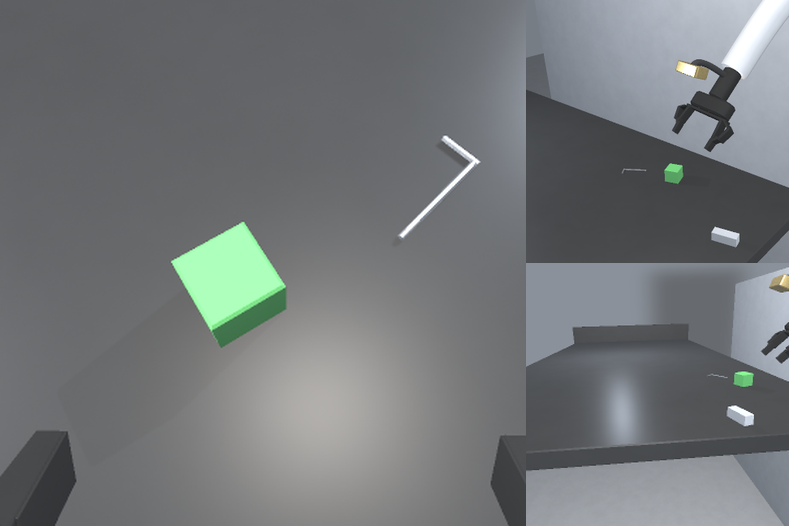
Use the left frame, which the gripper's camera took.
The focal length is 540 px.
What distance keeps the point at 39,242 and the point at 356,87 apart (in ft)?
0.53

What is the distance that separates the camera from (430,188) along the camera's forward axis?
239 mm

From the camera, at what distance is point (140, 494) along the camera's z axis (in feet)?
0.66

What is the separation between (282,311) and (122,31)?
0.549ft

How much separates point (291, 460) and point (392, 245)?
9.7 cm

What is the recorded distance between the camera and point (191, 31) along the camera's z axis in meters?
0.28

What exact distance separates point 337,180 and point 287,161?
2.4 cm

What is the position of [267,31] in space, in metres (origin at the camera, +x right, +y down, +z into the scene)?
(0.003, -0.117, 0.275)

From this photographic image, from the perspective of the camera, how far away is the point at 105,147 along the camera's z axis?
10.01 inches

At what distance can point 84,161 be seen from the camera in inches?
9.92

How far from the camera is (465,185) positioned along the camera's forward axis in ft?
0.78

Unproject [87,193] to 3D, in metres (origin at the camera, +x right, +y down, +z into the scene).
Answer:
(-0.078, -0.031, 0.246)

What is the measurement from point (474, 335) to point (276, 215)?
0.10 meters

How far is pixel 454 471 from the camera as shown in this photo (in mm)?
197

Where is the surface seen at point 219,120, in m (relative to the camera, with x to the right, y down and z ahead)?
(-0.020, -0.067, 0.257)

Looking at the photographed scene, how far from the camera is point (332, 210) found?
23.8 cm

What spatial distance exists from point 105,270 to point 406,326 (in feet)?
0.42

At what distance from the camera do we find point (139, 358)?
0.715 ft
